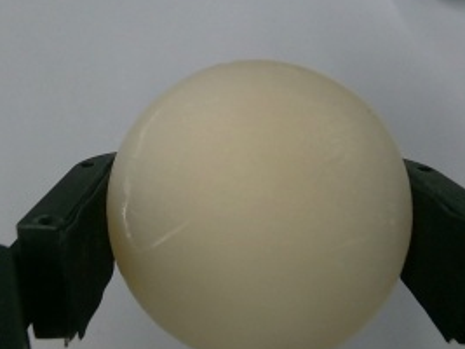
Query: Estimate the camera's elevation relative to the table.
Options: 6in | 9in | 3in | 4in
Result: 6in
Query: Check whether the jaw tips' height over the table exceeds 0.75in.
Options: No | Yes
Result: Yes
